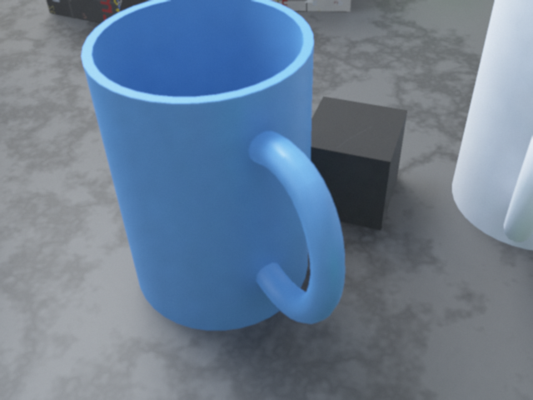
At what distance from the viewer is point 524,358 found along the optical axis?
213 mm

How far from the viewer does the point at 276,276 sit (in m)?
0.21

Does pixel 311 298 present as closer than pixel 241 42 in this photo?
Yes

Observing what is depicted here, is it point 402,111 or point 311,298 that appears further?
point 402,111

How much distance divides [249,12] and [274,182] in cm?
6.4

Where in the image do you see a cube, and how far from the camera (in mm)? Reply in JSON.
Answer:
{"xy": [358, 157], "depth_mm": 241}

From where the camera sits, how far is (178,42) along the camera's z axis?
0.717 ft

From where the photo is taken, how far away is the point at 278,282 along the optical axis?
0.21m

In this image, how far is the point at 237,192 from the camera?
183mm

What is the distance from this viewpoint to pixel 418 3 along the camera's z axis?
430 mm

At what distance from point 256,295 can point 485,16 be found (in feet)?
0.96

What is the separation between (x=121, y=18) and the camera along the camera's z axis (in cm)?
19.9

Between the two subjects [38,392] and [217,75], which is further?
[217,75]

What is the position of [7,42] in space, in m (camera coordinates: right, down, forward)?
(-0.172, -0.104, 0.402)

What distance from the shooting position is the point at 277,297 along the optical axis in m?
0.20

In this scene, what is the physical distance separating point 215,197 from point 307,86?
0.04 meters

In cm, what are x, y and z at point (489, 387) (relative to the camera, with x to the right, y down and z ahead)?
(7.5, 6.3, 20.5)

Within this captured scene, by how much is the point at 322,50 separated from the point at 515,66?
0.603 ft
